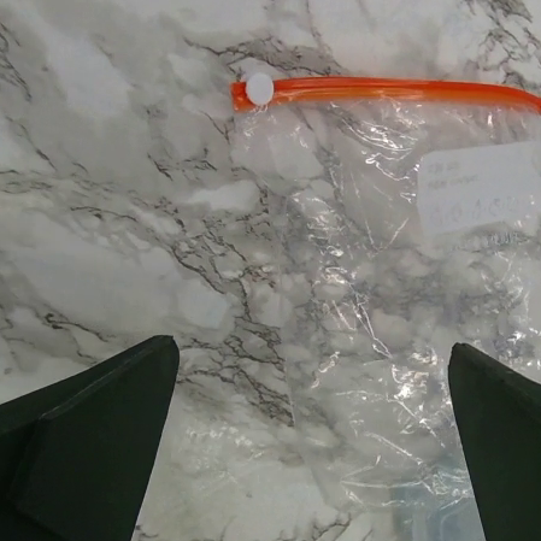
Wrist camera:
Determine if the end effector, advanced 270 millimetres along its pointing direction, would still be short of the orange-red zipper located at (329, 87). No
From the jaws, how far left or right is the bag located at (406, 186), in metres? About 0.061 metres to the right.
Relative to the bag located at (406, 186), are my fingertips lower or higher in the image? In the image, the fingertips appear lower than the bag located at (406, 186).
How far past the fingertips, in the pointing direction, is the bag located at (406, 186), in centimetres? About 18.7 centimetres along the axis.
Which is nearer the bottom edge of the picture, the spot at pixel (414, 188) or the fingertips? The fingertips are nearer the bottom of the picture than the spot at pixel (414, 188).
